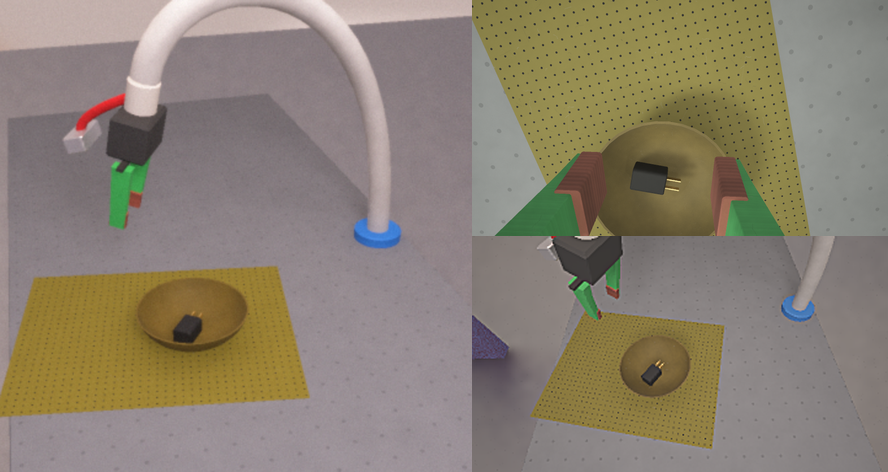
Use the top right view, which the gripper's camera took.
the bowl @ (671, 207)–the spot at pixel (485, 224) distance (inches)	10.8
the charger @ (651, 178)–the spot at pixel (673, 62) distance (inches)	5.9
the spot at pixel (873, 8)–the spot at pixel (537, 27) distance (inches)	16.1
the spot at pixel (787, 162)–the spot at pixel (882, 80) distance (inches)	6.3
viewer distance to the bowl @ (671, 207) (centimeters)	33.5
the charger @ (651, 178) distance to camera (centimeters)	29.6
